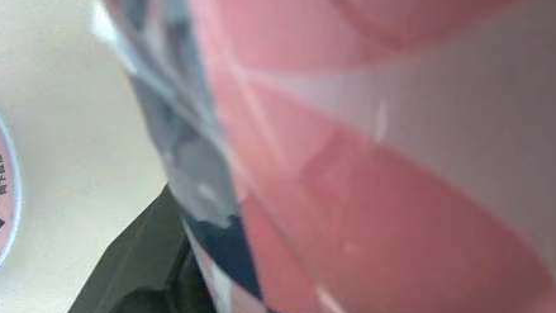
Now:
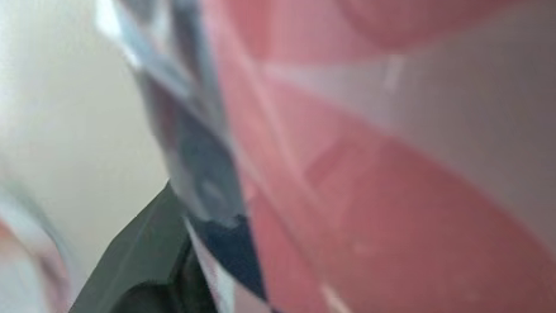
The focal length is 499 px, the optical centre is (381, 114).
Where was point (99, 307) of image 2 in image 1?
on the gripper
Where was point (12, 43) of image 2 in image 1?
out of view
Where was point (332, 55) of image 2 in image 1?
moved
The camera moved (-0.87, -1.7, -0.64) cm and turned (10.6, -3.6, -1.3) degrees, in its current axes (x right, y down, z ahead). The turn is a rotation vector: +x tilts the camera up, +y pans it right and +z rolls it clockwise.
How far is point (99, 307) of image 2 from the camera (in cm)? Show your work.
In image 1: it moves with the camera, so can't triangulate
Depth ~ 5.8 cm
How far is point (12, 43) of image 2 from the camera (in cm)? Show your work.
In image 1: out of view, so can't triangulate
Depth ~ 12.9 cm
